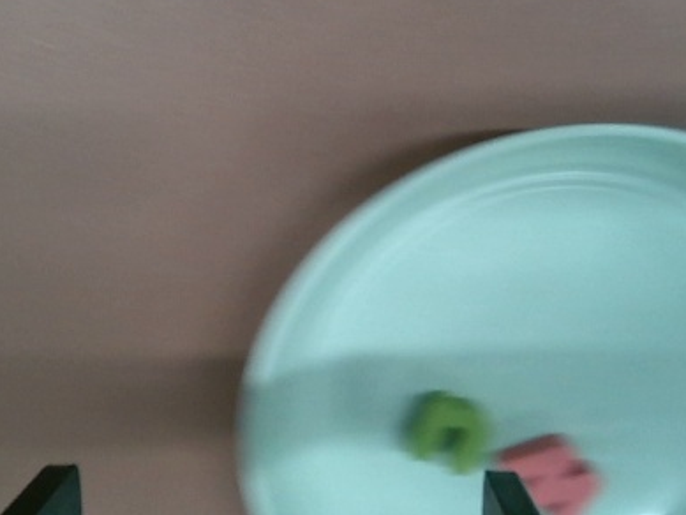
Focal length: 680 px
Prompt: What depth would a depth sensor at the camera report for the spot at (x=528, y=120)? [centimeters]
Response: About 20 cm

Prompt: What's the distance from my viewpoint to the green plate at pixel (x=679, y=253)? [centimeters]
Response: About 21 cm

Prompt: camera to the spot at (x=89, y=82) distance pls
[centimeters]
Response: About 20 cm

